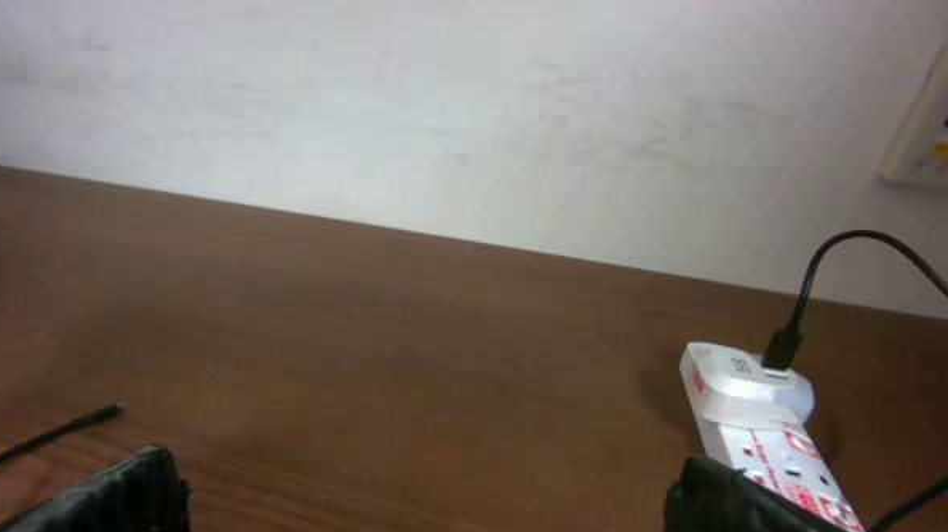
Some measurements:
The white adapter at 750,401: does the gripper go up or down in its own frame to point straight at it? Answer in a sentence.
In the gripper frame, the vertical direction toward the white adapter at 750,401 is down.

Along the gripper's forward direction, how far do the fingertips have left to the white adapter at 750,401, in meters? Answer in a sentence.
The axial distance from the jaws to the white adapter at 750,401 is 0.196 m.

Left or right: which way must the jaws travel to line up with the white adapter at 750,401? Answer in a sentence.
In this image, the white adapter at 750,401 sits on the gripper's right.

